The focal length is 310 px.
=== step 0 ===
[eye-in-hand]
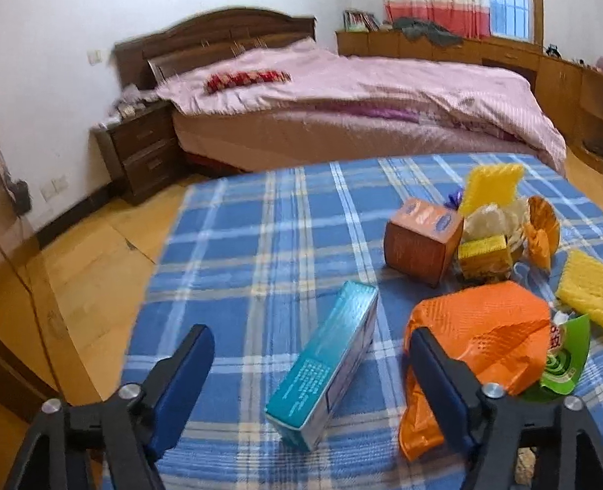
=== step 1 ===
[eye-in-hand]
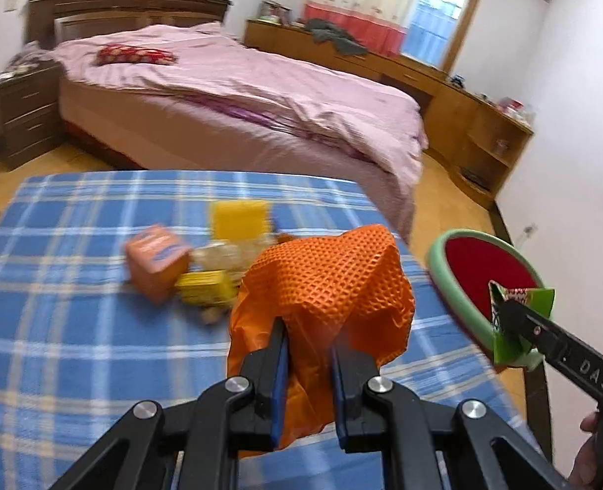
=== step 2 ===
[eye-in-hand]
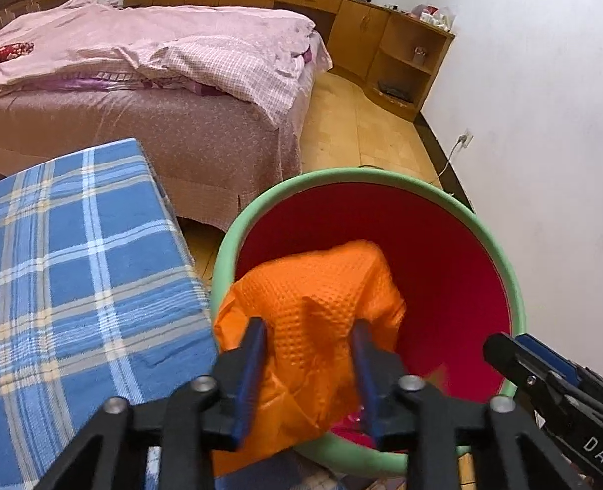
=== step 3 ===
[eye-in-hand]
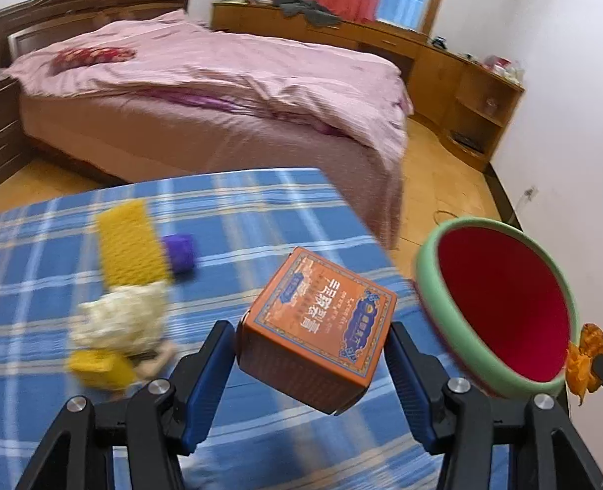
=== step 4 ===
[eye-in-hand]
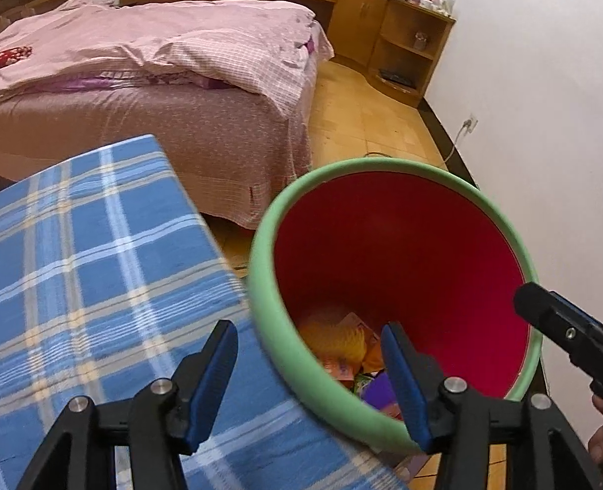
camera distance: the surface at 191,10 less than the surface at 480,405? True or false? false
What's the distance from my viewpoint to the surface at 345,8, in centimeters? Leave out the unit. 207.8
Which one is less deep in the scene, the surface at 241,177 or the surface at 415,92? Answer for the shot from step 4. surface at 241,177
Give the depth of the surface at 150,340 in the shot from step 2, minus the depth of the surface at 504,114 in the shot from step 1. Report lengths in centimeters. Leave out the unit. -176.6
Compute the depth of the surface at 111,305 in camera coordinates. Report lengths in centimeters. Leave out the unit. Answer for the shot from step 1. 22.8
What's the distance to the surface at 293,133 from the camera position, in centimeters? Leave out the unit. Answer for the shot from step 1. 91.8
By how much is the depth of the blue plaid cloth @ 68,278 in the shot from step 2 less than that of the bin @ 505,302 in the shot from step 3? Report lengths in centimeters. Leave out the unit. 21.7
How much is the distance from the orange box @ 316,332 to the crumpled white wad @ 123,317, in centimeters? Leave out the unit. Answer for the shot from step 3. 13.7
